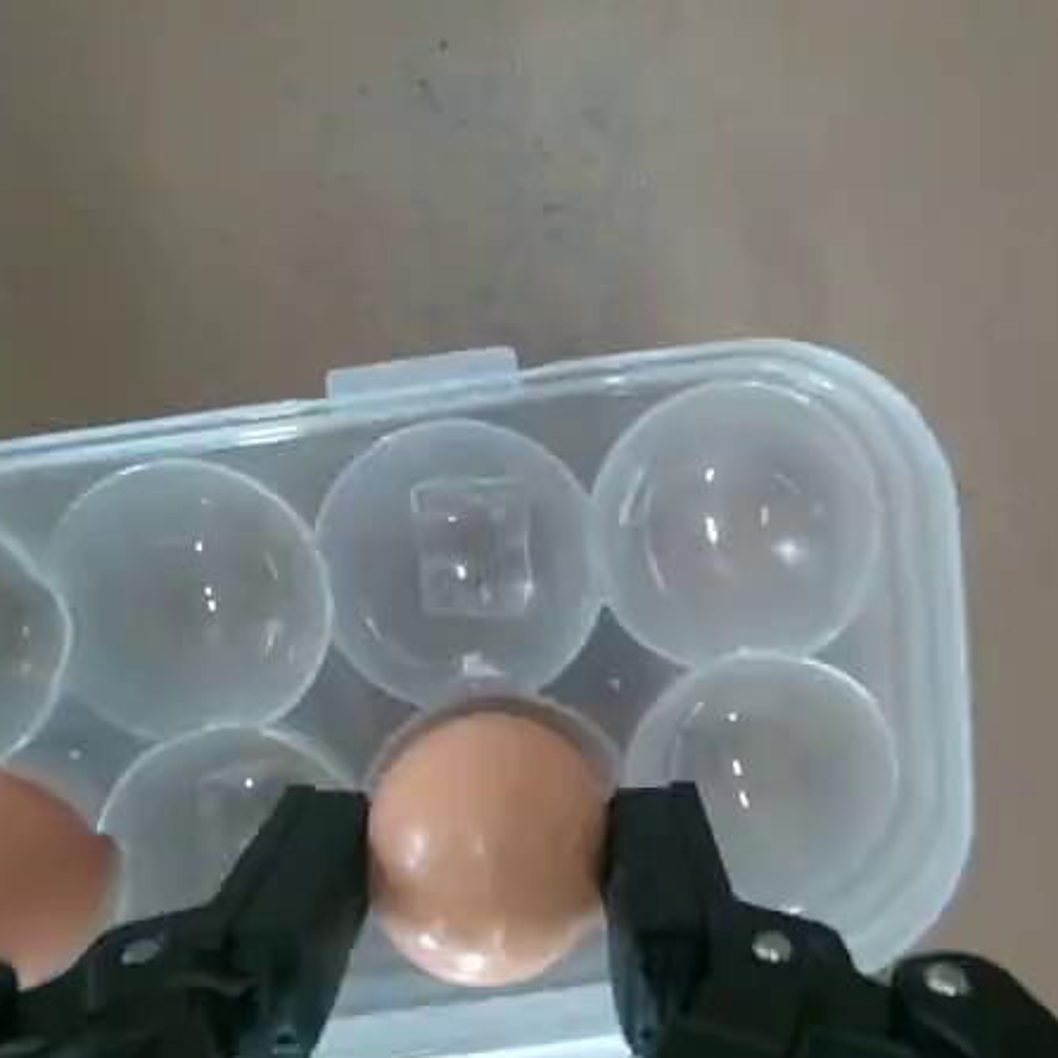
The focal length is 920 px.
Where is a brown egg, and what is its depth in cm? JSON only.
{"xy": [487, 836], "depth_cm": 12.2}
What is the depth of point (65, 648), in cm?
16.2
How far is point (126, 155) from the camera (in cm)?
17.3
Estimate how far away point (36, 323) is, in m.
0.178
